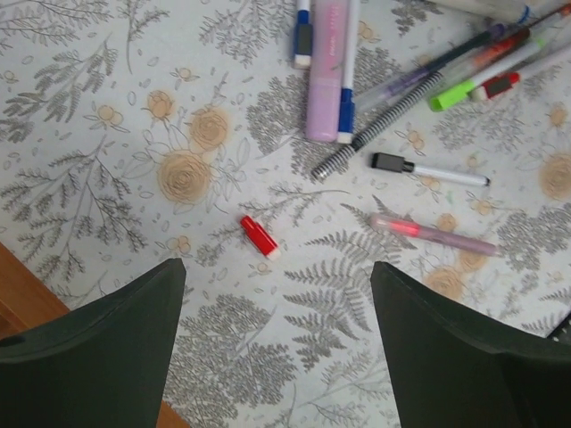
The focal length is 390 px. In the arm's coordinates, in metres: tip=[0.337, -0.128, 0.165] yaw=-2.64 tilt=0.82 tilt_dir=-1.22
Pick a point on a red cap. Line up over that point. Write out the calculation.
Red cap: pixel (258, 234)
Going straight down, the gripper lands at: (249, 230)
Gap right in the image ≈ 0.007 m
Gap up in the image ≈ -0.002 m
Image right, in the arm's axes = (cos(yaw), sin(yaw)) = (cos(-2.64), sin(-2.64)) = (-0.877, -0.481)
Image up, in the arm's axes = (-sin(yaw), cos(yaw)) = (0.481, -0.877)
Move = gap right × image right + gap up × image up = 0.007 × (-0.877, -0.481) + (-0.002) × (0.481, -0.877) = (-0.007, -0.002) m
Goal = tip + move = (0.337, -0.128) + (-0.007, -0.002) = (0.330, -0.130) m
Length of the move = √((-0.007)² + (-0.002)²) = 0.007 m
Lined up to begin with (within 0.02 m)? 0.007 < 0.02, so yes
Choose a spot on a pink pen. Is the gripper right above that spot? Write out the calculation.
Pink pen: pixel (326, 26)
Going straight down, the gripper lands at: (249, 230)
Gap right in the image ≈ 0.055 m
Gap up in the image ≈ 0.151 m
Image right, in the arm's axes = (cos(yaw), sin(yaw)) = (cos(-2.64), sin(-2.64)) = (-0.877, -0.481)
Image up, in the arm's axes = (-sin(yaw), cos(yaw)) = (0.481, -0.877)
Move = gap right × image right + gap up × image up = 0.055 × (-0.877, -0.481) + 0.151 × (0.481, -0.877) = (0.024, -0.159) m
Goal = tip + move = (0.337, -0.128) + (0.024, -0.159) = (0.361, -0.287) m
Length of the move = √(0.024² + (-0.159)²) = 0.161 m
Lined up (within 0.02 m)? 0.161 ≥ 0.02, so no
